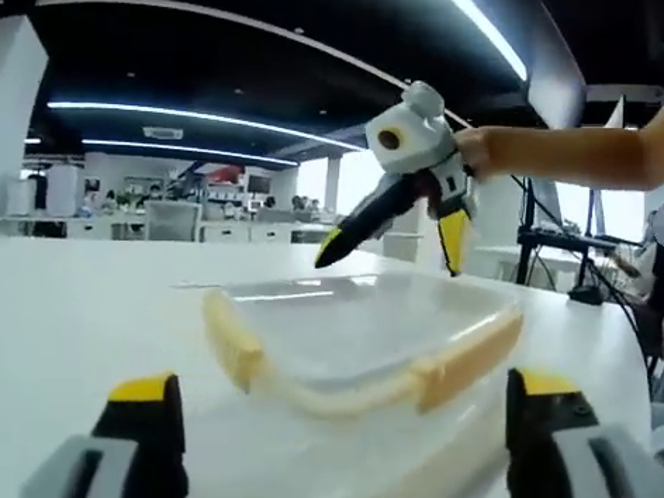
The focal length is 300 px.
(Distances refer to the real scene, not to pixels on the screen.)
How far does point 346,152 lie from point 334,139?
38.7cm

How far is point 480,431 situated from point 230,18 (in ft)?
10.234

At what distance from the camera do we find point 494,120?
13.407 ft

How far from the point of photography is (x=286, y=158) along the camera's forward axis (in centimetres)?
603.4

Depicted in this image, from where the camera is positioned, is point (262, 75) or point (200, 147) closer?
point (262, 75)

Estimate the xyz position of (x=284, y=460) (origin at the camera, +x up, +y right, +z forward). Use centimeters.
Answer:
(-11.6, -2.6, 13.1)

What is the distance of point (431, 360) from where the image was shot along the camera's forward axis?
0.105m

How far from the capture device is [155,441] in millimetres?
62

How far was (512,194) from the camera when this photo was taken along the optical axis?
4461mm

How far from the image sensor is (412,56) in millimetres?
2790

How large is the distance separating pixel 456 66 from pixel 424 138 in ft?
11.772

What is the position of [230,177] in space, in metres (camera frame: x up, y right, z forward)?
(1.503, -2.185, 5.957)

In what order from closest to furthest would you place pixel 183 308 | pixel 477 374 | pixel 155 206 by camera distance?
pixel 477 374 → pixel 183 308 → pixel 155 206

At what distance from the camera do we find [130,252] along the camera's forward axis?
67.6 centimetres

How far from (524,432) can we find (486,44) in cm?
345.1

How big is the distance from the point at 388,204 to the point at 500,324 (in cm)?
18.7

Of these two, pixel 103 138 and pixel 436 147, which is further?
pixel 103 138

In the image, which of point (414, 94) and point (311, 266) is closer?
point (414, 94)

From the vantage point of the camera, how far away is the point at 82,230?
1618 mm

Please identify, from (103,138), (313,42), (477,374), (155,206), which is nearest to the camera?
(477,374)

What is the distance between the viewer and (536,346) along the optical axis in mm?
284

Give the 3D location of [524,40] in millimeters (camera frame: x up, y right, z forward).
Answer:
(1969, 1824, 1838)

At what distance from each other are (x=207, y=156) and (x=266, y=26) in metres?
4.193
